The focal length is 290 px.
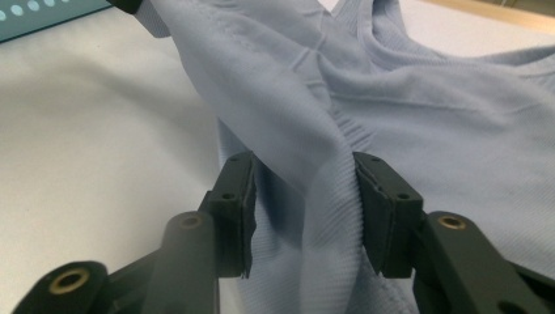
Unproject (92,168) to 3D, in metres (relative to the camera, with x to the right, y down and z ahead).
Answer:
(-0.114, 0.007, 0.175)

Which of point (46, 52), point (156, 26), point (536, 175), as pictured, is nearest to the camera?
point (536, 175)

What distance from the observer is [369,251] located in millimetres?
81

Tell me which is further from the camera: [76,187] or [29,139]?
[29,139]

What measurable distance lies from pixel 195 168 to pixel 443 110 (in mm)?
164

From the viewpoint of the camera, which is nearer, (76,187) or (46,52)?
(76,187)

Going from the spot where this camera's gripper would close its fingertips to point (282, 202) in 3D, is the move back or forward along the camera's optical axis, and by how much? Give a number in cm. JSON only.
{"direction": "forward", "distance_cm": 2.2}

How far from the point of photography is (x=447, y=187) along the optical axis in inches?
5.97

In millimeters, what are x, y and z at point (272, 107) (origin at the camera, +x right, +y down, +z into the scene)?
(-1, -18, 103)

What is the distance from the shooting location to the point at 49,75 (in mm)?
244

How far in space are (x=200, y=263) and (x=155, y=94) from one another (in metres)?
0.199

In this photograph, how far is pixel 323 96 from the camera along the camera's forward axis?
0.196 meters

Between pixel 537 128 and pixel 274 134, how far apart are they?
0.587 ft

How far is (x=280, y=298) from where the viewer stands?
0.328 ft

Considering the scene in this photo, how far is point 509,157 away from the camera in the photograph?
0.165m

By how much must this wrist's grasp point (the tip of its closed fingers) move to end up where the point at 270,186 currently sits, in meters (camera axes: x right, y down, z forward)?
(-0.012, 0.008, 0.030)

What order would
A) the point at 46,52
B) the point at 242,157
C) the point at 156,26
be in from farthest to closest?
the point at 46,52
the point at 156,26
the point at 242,157

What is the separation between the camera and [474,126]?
18.1cm

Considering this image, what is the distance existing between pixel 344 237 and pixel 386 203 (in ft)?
0.062

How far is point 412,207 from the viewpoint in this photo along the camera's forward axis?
2.72 inches

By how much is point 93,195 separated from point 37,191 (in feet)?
0.115

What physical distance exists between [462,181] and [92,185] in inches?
8.31

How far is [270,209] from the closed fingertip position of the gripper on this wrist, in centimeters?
3.3

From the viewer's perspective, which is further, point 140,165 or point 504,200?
point 140,165

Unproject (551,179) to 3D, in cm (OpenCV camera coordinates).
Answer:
(14.6, 1.2, 15.0)

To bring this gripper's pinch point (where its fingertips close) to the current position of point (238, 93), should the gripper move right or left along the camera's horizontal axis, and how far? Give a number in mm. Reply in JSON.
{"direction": "left", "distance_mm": 24}

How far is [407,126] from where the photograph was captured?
183mm
